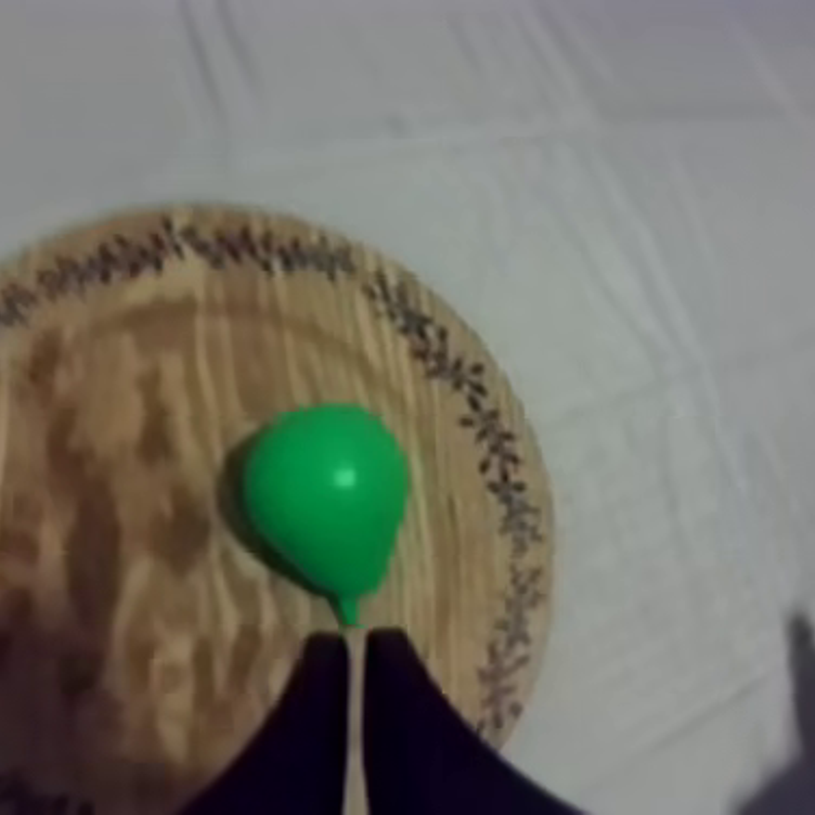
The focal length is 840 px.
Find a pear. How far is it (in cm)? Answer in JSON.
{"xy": [326, 495], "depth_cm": 32.6}
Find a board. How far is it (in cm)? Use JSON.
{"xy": [87, 477], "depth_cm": 35.7}
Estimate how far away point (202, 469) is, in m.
0.371
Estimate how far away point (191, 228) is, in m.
0.395
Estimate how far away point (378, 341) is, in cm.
40.4
